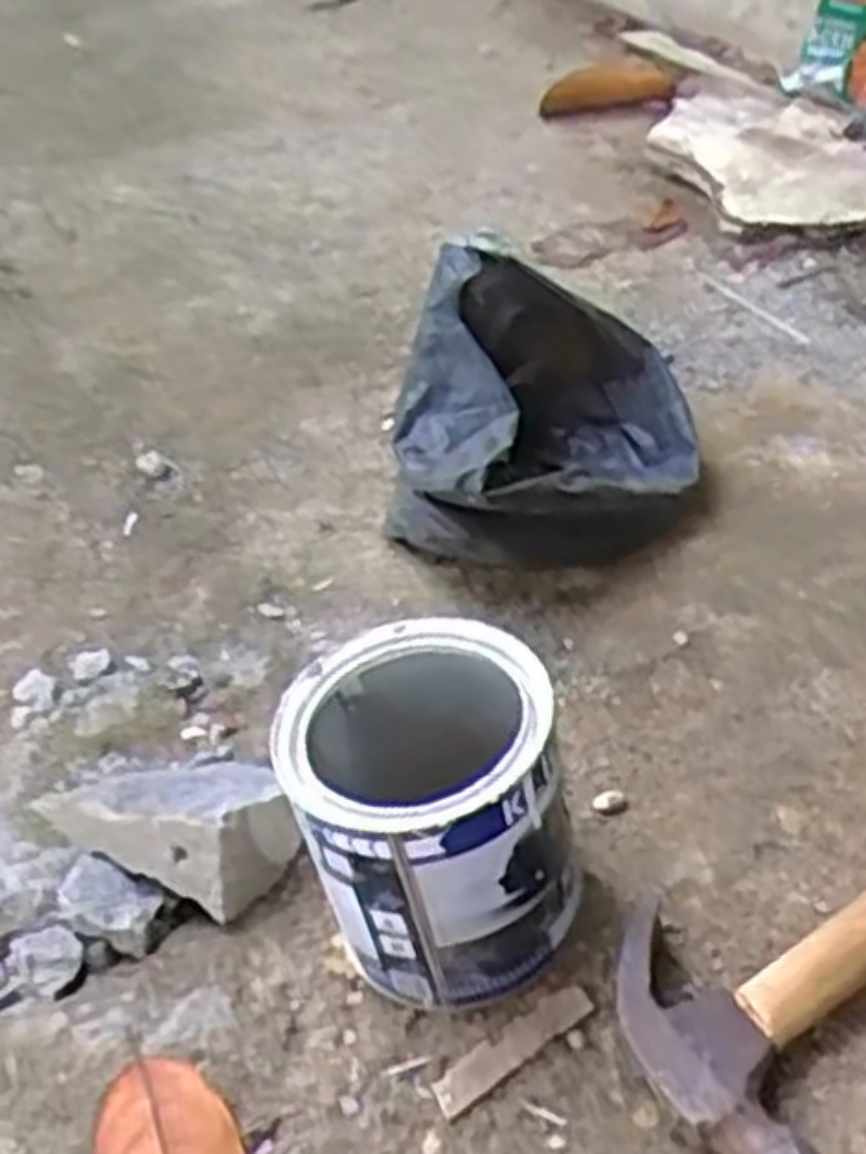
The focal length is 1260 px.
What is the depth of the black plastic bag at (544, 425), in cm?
74.4
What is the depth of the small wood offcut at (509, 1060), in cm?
52.7
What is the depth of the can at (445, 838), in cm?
53.9
